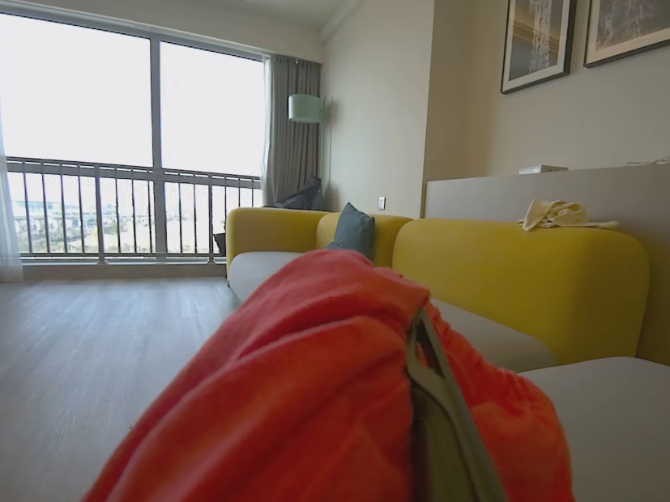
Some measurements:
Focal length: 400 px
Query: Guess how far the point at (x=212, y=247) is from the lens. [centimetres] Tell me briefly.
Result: The range from the camera to the point at (x=212, y=247) is 370.0 centimetres.
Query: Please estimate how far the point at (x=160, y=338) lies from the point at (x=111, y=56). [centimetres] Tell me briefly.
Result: The point at (x=160, y=338) and the point at (x=111, y=56) sit about 243.2 centimetres from each other.
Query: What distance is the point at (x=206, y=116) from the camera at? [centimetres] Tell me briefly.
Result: The estimated depth of the point at (x=206, y=116) from the camera is 354.7 centimetres.
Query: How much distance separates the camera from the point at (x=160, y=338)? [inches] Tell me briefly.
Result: The distance from the camera to the point at (x=160, y=338) is 80.9 inches.
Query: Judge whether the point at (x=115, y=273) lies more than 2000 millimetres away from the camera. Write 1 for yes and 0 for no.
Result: 1
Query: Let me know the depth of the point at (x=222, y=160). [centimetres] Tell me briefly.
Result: In camera coordinates, the point at (x=222, y=160) has a depth of 363.2 centimetres.
